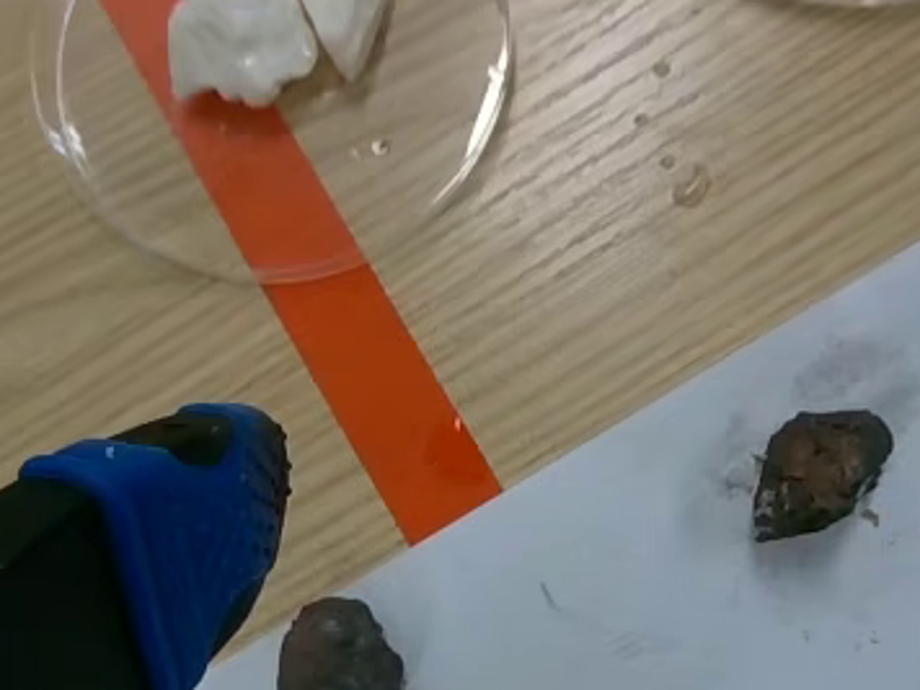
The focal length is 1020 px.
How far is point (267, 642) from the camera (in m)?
0.184
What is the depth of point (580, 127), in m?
0.195
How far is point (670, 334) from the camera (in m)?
0.189
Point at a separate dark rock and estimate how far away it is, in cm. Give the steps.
Pixel: (339, 668)
Opposite edges: (277, 687), (401, 687)
Apparent size = 401 − 277 = 124 px
Real size ≈ 2.2 cm
Depth = focal length × real size / apparent size = 1020 × 2.2 / 124 = 18.1 cm
